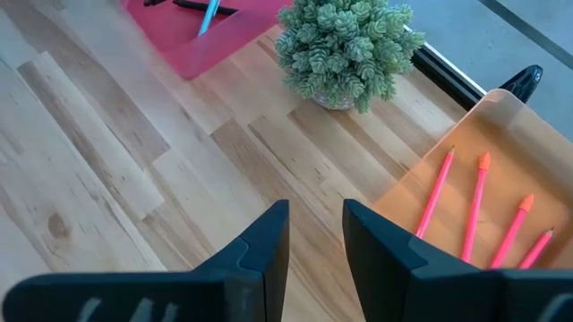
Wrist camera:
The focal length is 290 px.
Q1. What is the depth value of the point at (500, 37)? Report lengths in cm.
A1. 148.4

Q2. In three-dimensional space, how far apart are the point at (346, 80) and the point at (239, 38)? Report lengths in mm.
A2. 203

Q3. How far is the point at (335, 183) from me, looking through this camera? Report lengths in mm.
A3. 353

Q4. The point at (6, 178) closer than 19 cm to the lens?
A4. no

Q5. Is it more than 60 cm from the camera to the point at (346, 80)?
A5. no

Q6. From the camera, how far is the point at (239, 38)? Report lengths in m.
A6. 0.409

